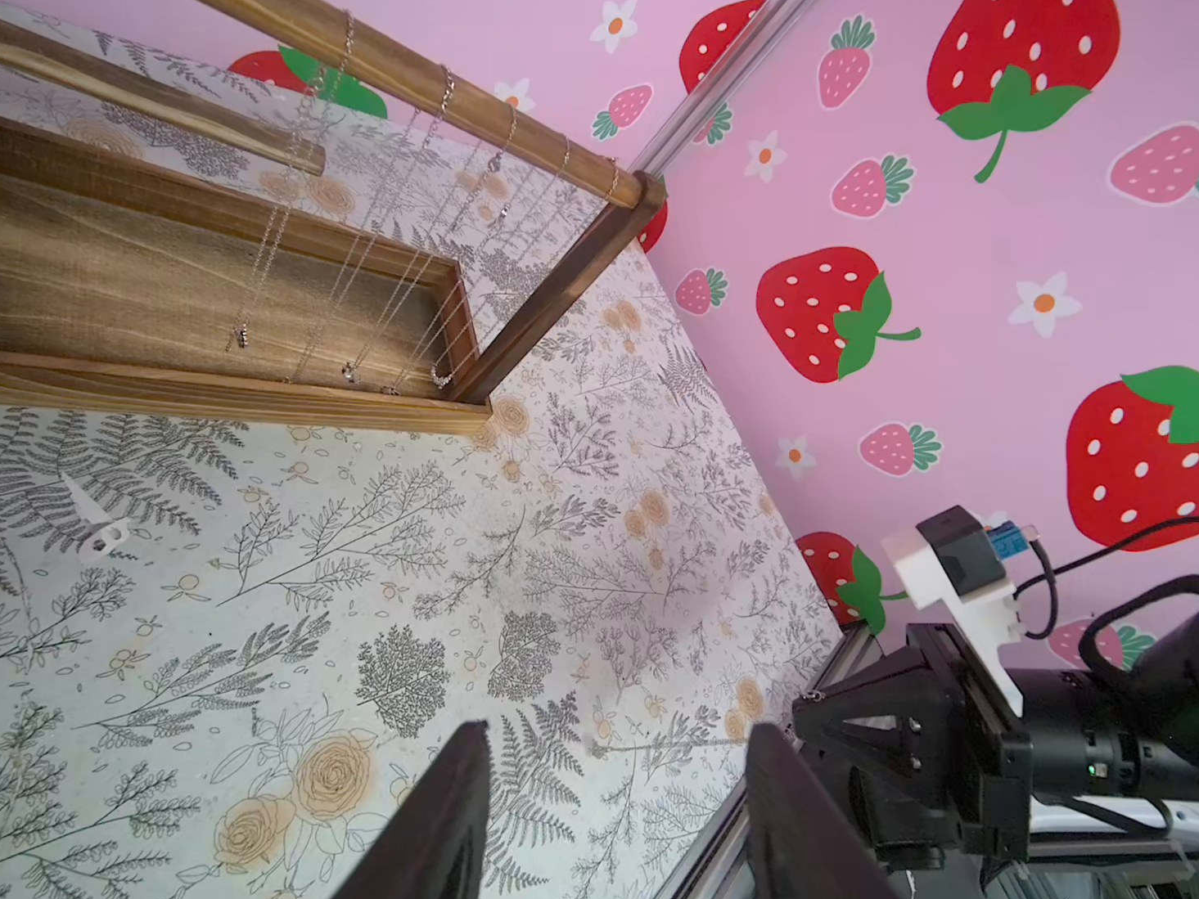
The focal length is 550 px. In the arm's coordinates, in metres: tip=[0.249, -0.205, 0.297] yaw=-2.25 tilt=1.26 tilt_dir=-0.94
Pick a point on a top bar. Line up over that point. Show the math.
Top bar: pixel (260, 0)
Going straight down, the gripper lands at: (261, 859)
Offset right in the picture ~ -0.127 m
Offset up in the picture ~ 0.193 m
Picture right, in the arm's axes = (cos(yaw), sin(yaw)) = (cos(-2.25), sin(-2.25)) = (-0.628, -0.778)
Picture up, in the arm's axes = (-sin(yaw), cos(yaw)) = (0.778, -0.628)
Move = offset right * picture right + offset up * picture up = -0.127 * (-0.628, -0.778) + 0.193 * (0.778, -0.628) = (0.230, -0.022) m
Target = tip + move = (0.249, -0.205) + (0.230, -0.022) = (0.479, -0.227) m
Distance to move = sqrt(0.230**2 + (-0.022)**2) = 0.231 m
Lined up before moving (within 0.02 m)? 0.231 >= 0.02, so no
